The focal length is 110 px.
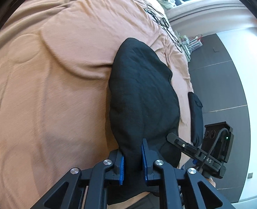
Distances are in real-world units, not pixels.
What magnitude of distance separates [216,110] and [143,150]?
60.31 inches

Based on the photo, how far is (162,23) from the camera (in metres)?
0.501

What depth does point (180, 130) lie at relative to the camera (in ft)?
1.186

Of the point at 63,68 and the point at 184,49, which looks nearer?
the point at 63,68

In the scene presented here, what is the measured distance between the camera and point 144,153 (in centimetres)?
8.7

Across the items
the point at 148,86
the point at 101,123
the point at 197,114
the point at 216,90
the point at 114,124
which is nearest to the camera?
the point at 114,124

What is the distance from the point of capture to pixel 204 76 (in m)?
1.282

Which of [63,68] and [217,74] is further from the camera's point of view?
[217,74]

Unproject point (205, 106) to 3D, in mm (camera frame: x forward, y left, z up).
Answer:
(1230, -1057, -11)

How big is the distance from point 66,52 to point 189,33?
1.883 meters

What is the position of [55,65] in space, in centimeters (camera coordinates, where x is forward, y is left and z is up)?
(10.7, 9.2, 5.1)

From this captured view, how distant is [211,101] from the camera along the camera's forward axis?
1.168 m

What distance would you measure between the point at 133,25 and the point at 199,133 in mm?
628

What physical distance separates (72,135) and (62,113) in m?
0.028

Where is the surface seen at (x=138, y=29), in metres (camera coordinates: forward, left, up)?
(0.296, -0.031, 0.252)

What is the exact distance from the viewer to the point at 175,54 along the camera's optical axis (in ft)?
1.572

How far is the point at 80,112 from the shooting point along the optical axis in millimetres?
123

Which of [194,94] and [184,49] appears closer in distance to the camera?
[194,94]

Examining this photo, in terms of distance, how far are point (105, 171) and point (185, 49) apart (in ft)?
5.691

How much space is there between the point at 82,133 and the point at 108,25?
22.9cm

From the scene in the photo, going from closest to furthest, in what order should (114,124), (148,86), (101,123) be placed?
(114,124) → (101,123) → (148,86)

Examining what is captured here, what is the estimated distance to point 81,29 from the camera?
14.2 cm

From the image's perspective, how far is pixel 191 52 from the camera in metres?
1.457
